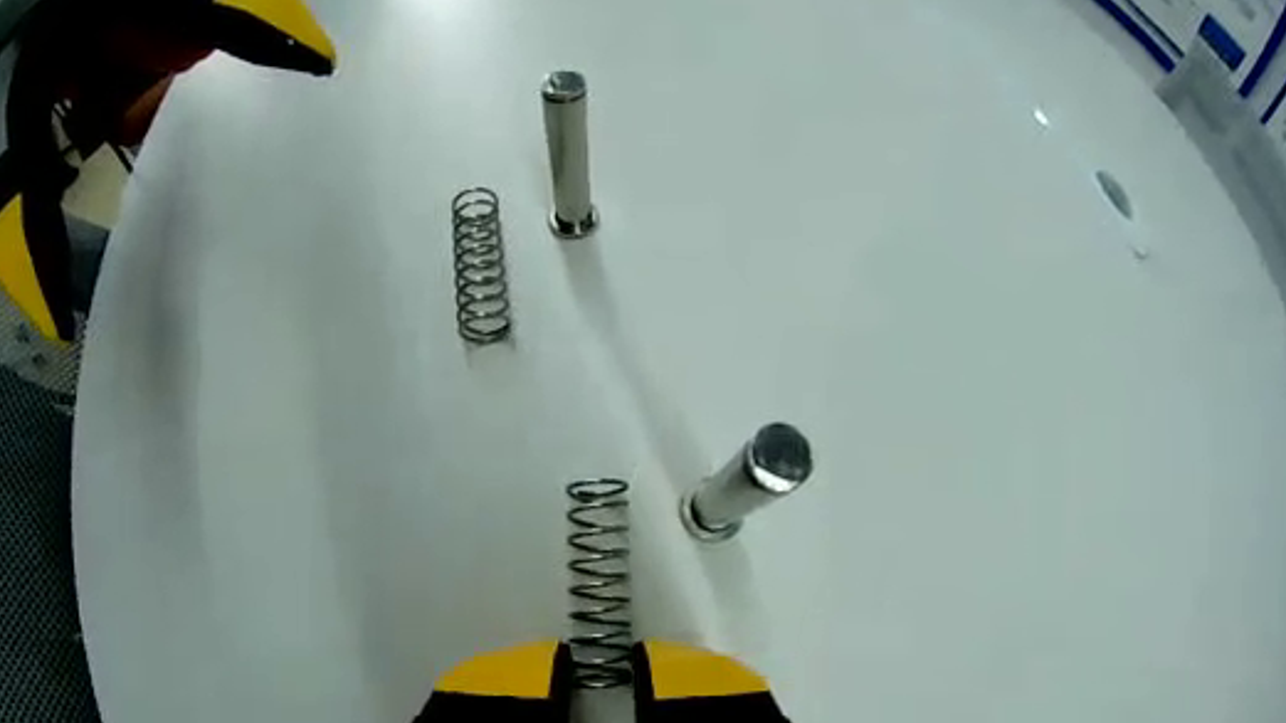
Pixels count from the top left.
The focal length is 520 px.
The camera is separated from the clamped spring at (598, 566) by 5.0 in.
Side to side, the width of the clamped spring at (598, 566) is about 0.6 in.
